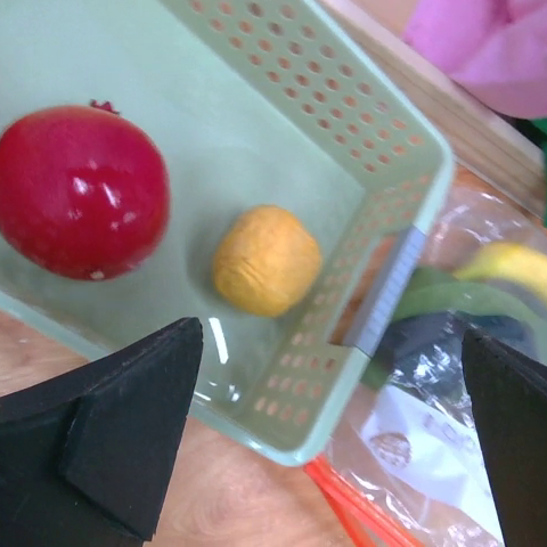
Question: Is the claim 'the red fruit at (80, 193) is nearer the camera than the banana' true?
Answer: yes

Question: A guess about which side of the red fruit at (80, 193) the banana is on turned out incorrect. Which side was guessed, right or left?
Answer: left

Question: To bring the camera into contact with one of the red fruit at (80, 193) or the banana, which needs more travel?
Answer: the banana

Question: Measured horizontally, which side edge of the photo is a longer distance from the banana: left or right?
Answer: left

